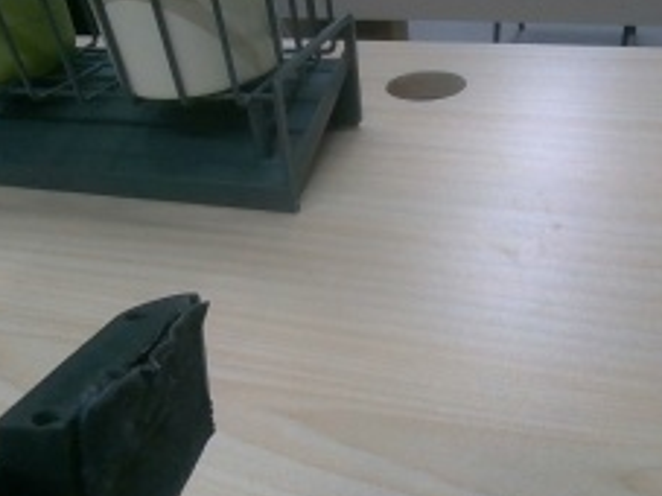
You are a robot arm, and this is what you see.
range to pixel (243, 144) - 30 centimetres
camera depth of pixel (613, 304) - 21 centimetres
nearer the camera, pixel (645, 386) or pixel (424, 258) - pixel (645, 386)
pixel (123, 217) or pixel (357, 121) in front - pixel (123, 217)
pixel (619, 62) camera range - 40 centimetres
line length pixel (357, 121) to pixel (243, 144) - 8 centimetres
